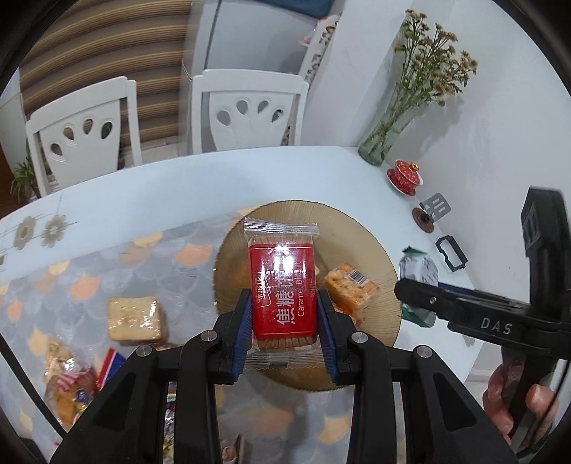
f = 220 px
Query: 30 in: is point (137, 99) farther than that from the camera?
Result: yep
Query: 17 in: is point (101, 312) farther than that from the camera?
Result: nope
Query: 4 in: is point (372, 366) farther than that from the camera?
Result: nope
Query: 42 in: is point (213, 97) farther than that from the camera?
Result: nope
